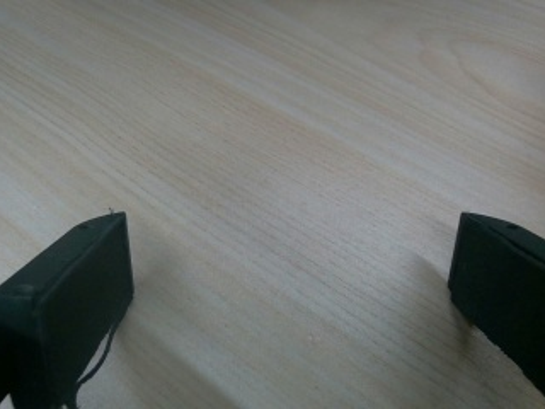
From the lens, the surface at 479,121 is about 130 mm away.
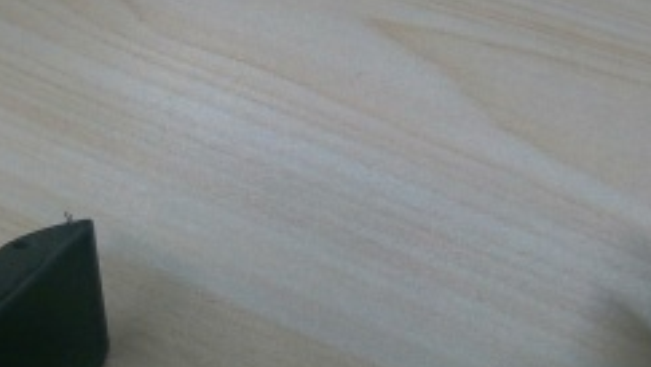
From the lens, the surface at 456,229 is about 106 mm away.
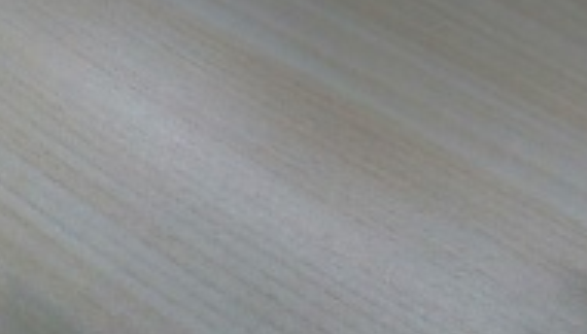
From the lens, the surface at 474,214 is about 116 mm away.
